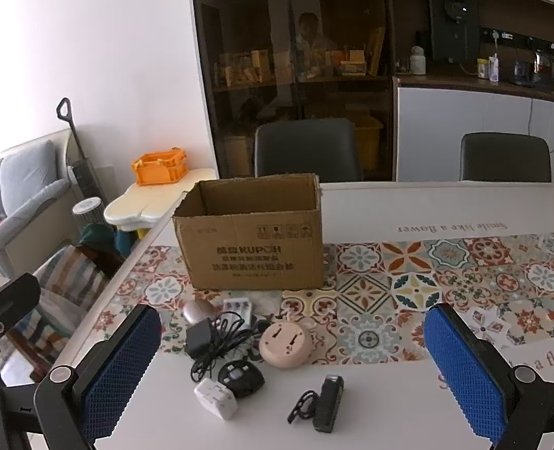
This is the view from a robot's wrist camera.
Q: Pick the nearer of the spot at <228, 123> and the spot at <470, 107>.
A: The spot at <470, 107>.
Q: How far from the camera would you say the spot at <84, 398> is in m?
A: Approximately 0.062m.
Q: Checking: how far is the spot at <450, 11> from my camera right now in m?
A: Approximately 1.121m.
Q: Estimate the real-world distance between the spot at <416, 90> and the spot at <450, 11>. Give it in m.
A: Approximately 0.590m.
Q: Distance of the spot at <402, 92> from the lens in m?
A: Approximately 1.109m.
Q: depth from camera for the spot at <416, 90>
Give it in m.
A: Approximately 1.092m.
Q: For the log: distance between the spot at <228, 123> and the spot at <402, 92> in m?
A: Approximately 0.810m.
